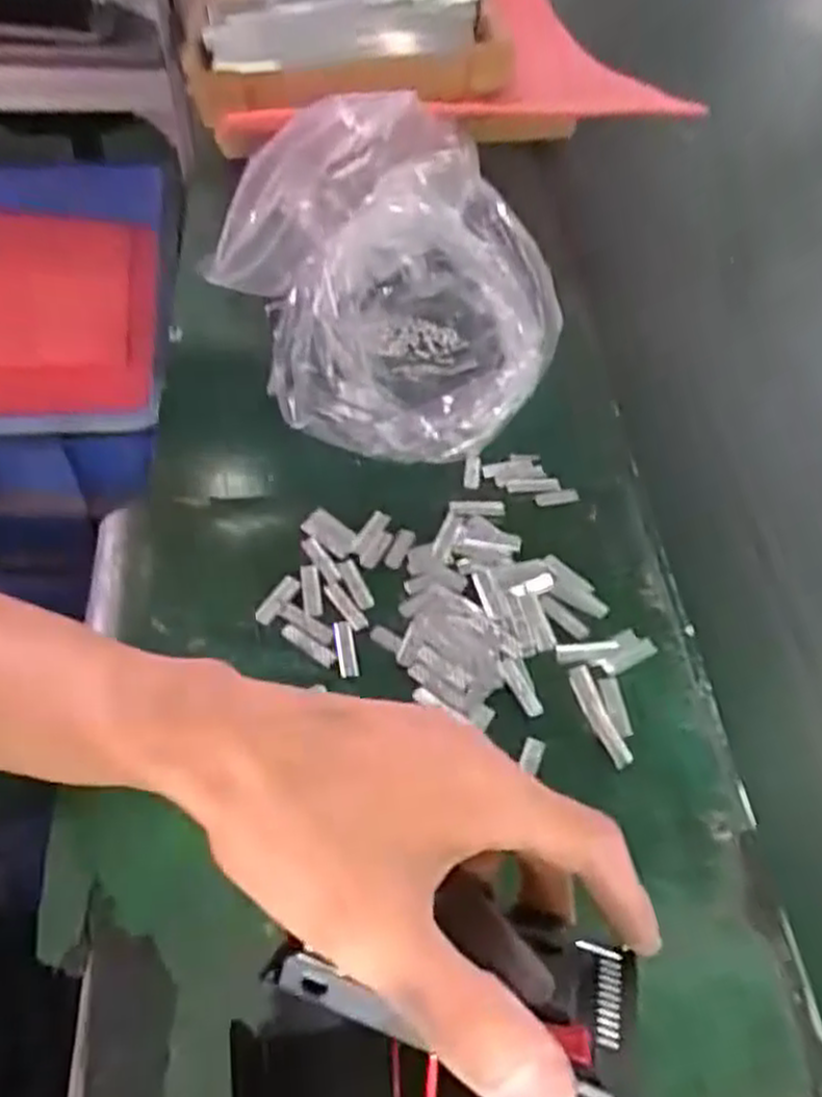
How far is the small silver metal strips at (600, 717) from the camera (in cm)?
39.5
